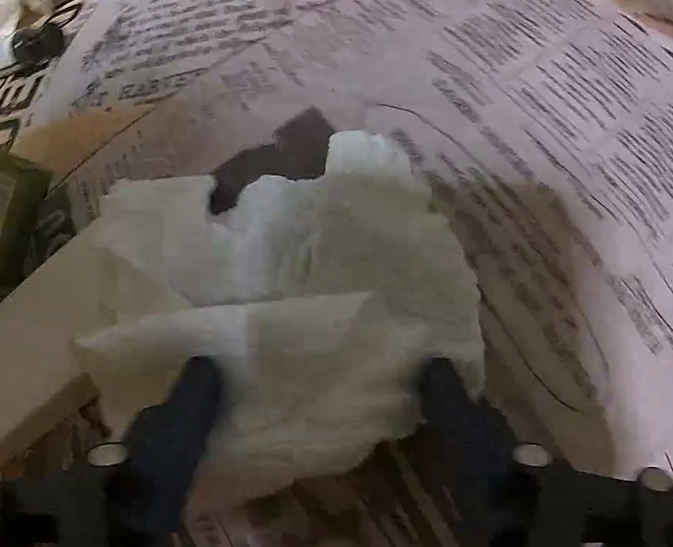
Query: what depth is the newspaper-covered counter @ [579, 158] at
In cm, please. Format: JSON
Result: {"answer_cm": 14.6}
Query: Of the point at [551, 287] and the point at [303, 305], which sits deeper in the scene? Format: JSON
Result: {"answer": "point at [551, 287]"}
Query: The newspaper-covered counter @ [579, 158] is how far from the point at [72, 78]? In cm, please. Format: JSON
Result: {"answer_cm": 26.4}
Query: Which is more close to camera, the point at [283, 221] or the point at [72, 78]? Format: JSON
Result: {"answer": "point at [283, 221]"}
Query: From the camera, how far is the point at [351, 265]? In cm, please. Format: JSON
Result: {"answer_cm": 11.8}
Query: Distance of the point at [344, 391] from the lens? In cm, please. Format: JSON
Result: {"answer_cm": 10.7}
